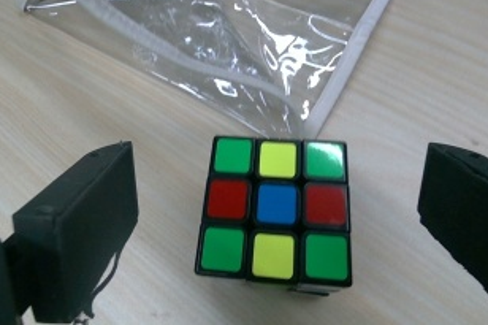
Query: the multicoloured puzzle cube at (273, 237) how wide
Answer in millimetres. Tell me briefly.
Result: Approximately 55 mm.
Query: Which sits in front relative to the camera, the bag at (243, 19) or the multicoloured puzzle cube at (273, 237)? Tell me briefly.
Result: The multicoloured puzzle cube is closest.
